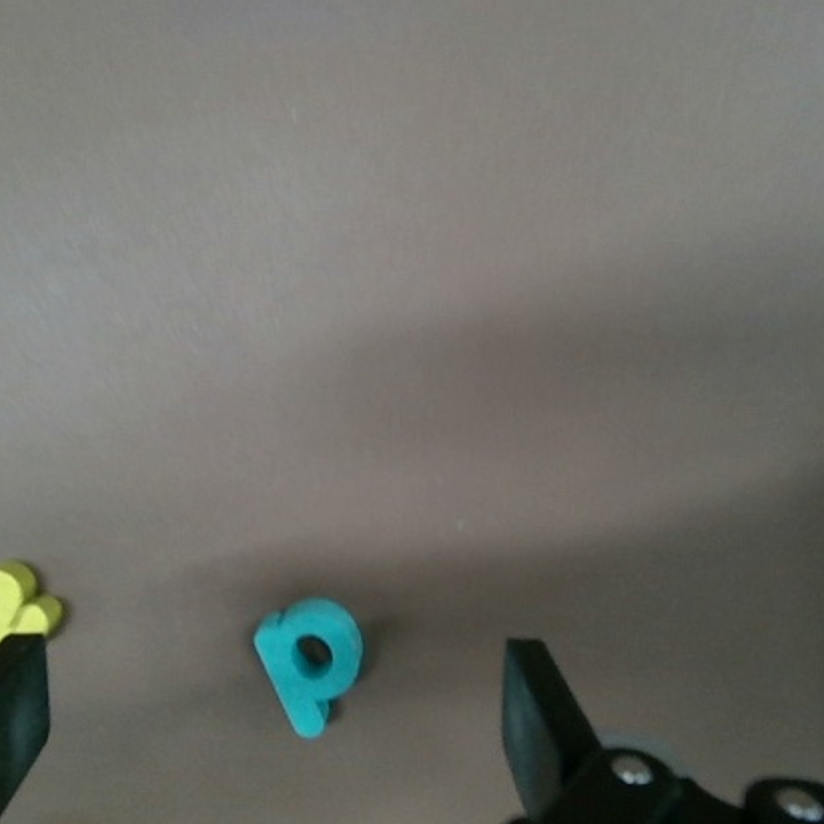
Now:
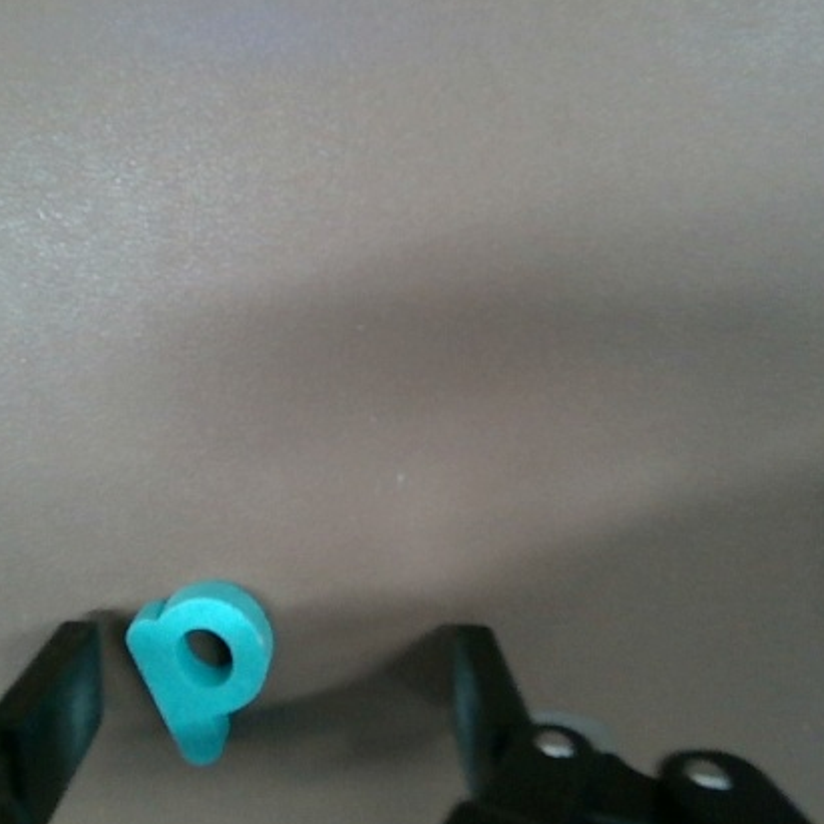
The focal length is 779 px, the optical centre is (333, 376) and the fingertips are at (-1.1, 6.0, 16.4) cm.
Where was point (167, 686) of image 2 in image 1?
[284, 678]
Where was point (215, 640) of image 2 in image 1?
[320, 644]
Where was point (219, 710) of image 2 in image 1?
[321, 697]
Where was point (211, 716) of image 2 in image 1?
[315, 702]
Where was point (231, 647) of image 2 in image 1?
[331, 649]
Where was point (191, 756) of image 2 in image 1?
[302, 731]
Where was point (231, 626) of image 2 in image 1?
[332, 633]
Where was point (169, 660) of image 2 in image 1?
[285, 658]
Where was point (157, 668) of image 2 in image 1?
[276, 664]
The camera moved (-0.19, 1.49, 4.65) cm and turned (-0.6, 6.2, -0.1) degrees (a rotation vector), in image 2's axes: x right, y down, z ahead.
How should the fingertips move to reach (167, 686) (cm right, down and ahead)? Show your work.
Match in image 1: (284, 678)
Lens distortion: small
Without the rotation = (284, 678) rotated by (0.6, -6.2, 0.1) degrees = (198, 672)
Parallax in x = 198 − 167 = 31 px
Pixels from centre = 198 − 333 = -135 px
Depth = (focal length × move right − pixels from centre × move ahead) ÷ parallax = (779 × (-0.19) − (-135) × 4.65) ÷ 31 = (-148.01 − (-627.75)) ÷ 31 = 479.74 ÷ 31 = 15.5 cm
Right of the camera = (x − centre x) × depth ÷ focal length = (167 − 333) × 15.5 ÷ 779 = -3.3 cm
Down from the camera = (y − centre y) × depth ÷ focal length = (686 − 376) × 15.5 ÷ 779 = 6.2 cm
From the fingertips = (right, down, depth) − fingertips = (-3.3, 6.2, 15.5) − (-1.1, 6.0, 16.4) = (-2.2, 0.2, -0.9) cm
Would closing now pinch that exact spot? maybe
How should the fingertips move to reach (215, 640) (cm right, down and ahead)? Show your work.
Match in image 1: (320, 644)
Lens distortion: small
Without the rotation = (320, 644) rotated by (0.6, -6.2, 0.1) degrees = (235, 637)
Parallax in x = 235 − 215 = 20 px
Pixels from centre = 235 − 333 = -98 px
Depth = (focal length × move right − pixels from centre × move ahead) ÷ parallax = (779 × (-0.19) − (-98) × 4.65) ÷ 20 = (-148.01 − (-455.7)) ÷ 20 = 307.69 ÷ 20 = 15.4 cm
Right of the camera = (x − centre x) × depth ÷ focal length = (215 − 333) × 15.4 ÷ 779 = -2.3 cm
Down from the camera = (y − centre y) × depth ÷ focal length = (640 − 376) × 15.4 ÷ 779 = 5.2 cm
From the fingertips = (right, down, depth) − fingertips = (-2.3, 5.2, 15.4) − (-1.1, 6.0, 16.4) = (-1.2, -0.8, -1.0) cm
Would closing now pinch that exact spot? yes
